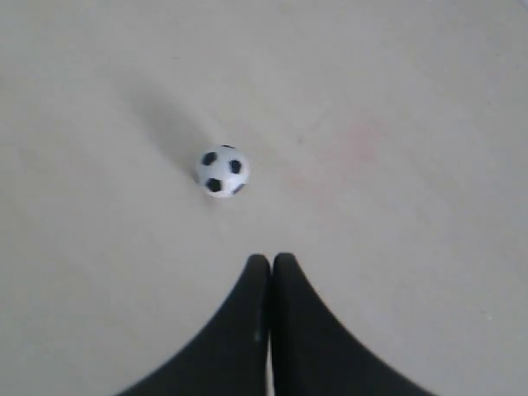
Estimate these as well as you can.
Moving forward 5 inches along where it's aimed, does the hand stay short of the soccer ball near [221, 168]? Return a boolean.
true
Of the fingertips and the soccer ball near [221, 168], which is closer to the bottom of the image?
the fingertips
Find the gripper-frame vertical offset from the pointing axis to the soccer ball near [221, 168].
down 0.8 inches
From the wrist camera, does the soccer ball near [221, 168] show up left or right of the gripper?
left
